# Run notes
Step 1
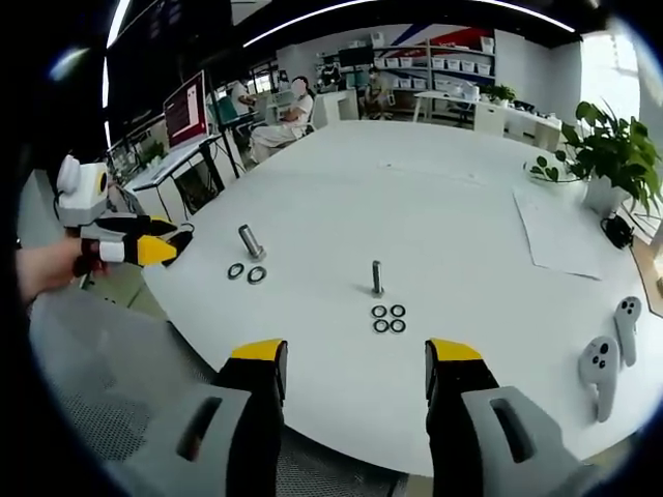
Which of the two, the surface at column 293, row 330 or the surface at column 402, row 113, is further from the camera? The surface at column 402, row 113.
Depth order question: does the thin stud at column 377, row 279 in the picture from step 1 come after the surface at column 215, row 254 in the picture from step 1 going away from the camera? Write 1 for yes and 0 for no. 0
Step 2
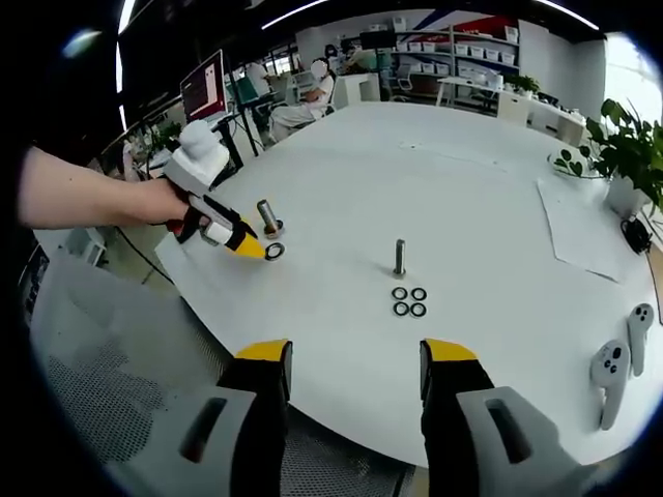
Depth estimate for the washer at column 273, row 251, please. Approximately 0.34 meters.
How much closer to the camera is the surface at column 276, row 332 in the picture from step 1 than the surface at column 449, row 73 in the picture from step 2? 3.35 meters.
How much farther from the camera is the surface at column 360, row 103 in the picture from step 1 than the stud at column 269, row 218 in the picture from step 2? 3.46 meters.
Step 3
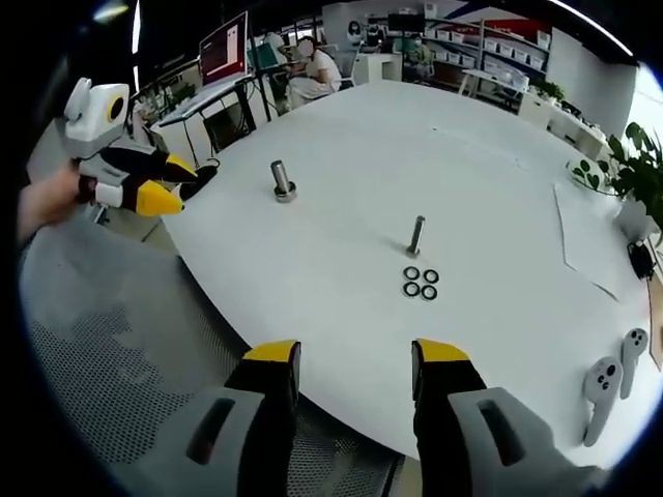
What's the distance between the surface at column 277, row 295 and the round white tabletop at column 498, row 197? Approximately 0.38 meters.
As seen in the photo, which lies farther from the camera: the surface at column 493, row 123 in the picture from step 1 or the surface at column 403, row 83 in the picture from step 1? The surface at column 403, row 83 in the picture from step 1.
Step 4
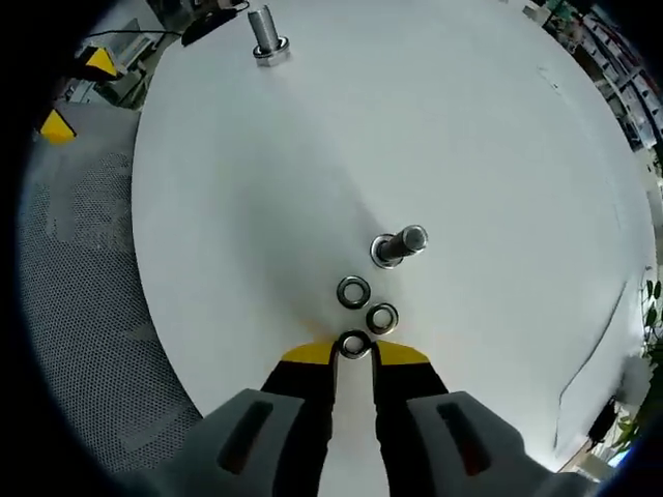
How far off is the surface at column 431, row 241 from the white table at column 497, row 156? Approximately 0.10 meters.
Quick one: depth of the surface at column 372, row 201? Approximately 0.13 meters.
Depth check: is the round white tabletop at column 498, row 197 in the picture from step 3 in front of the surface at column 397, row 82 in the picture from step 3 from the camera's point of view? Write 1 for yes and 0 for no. 1
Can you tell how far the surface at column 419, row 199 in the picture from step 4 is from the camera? Approximately 0.13 meters.
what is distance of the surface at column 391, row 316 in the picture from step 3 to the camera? Approximately 0.22 meters.
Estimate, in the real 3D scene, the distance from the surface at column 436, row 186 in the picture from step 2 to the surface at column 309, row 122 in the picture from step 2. Approximately 2.29 meters.
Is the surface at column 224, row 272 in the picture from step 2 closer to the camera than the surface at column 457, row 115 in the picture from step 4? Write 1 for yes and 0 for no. 0
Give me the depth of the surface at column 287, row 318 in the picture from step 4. Approximately 0.13 meters.
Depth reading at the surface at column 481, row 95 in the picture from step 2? Approximately 2.96 meters.
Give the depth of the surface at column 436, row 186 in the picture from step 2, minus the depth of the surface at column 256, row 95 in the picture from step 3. -1.43 meters.
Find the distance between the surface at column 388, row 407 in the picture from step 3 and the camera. Approximately 0.16 meters.
